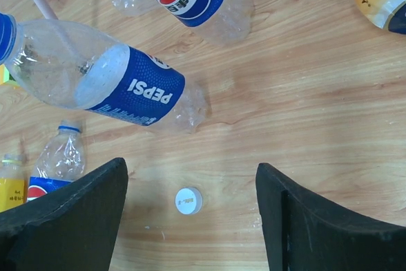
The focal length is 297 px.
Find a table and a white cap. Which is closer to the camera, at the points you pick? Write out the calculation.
Table: pixel (362, 139), depth ~ 26.2 cm
White cap: pixel (188, 201), depth ~ 33.0 cm
Comparison: 26.2 < 33.0
Answer: table
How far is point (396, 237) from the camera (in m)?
0.043
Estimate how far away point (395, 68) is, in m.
0.257
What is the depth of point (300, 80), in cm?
29.8
